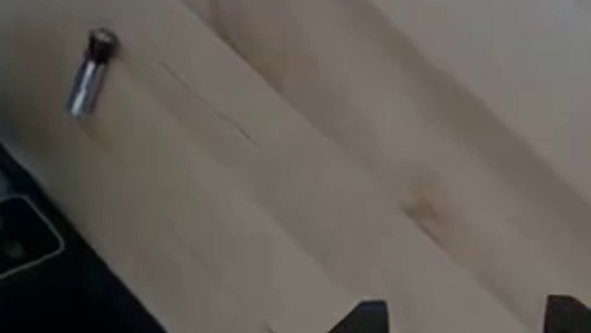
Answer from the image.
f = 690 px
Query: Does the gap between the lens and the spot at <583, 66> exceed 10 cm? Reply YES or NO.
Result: YES
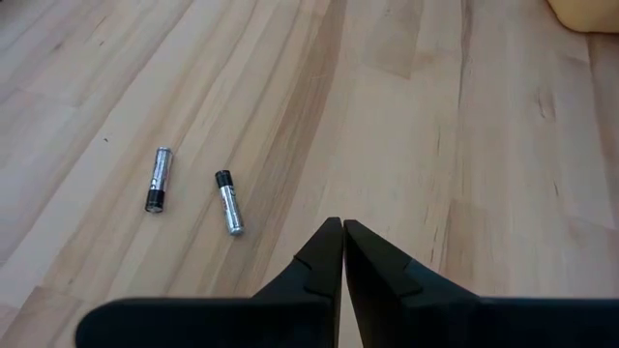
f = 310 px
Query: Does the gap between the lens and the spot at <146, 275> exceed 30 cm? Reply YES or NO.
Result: NO
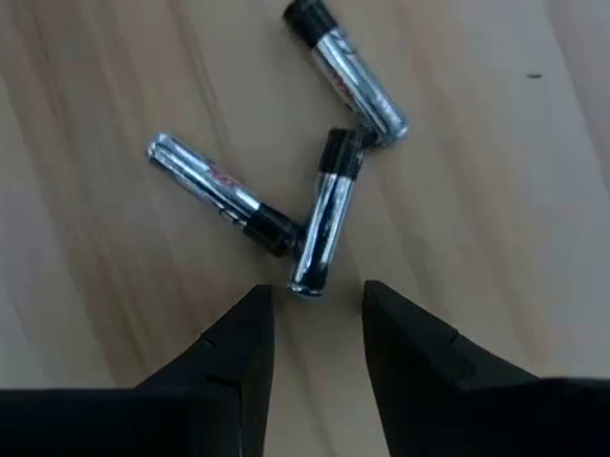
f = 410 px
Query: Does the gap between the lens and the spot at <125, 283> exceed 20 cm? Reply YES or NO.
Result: NO
